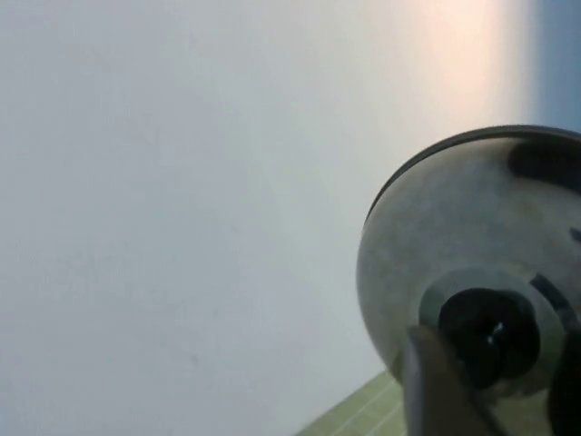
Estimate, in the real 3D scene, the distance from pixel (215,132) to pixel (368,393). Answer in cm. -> My estimate is 52.1 centimeters.
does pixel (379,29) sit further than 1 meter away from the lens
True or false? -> False
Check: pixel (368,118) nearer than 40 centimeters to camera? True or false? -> False
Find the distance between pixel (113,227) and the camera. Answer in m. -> Estimated at 0.538 meters.
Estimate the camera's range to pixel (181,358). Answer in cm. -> Maybe 61.7 centimeters.
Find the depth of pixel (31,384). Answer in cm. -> 50.0 centimeters from the camera.
